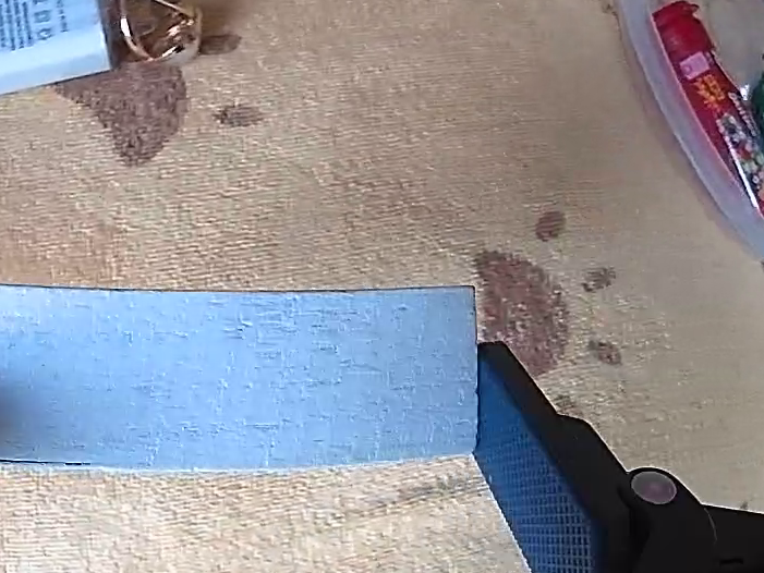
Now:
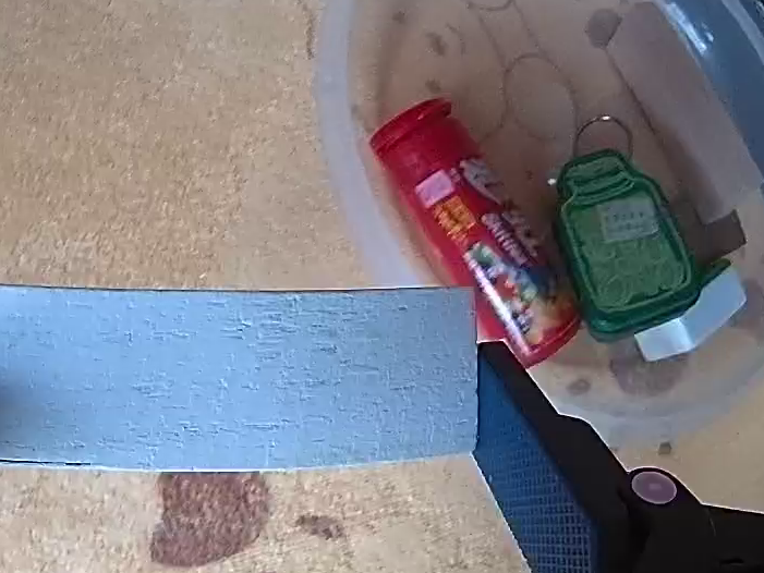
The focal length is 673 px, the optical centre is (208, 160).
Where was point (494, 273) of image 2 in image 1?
[737, 138]
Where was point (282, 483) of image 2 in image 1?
[579, 307]
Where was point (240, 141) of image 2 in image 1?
[532, 10]
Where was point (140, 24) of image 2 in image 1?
out of view
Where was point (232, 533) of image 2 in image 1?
[539, 353]
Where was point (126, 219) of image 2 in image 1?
[448, 56]
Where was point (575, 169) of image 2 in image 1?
out of view
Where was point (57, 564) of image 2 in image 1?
hidden
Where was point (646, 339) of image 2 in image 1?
out of view
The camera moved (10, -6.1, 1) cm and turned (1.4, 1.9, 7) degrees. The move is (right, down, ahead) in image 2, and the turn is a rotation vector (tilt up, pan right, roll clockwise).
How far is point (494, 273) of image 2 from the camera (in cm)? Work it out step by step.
Same point in image 1: (737, 138)
Lens distortion: too large to triangulate
Estimated depth ≈ 18.9 cm
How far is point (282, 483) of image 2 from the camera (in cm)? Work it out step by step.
Same point in image 1: (579, 307)
Lens distortion: too large to triangulate
Estimated depth ≈ 19.1 cm
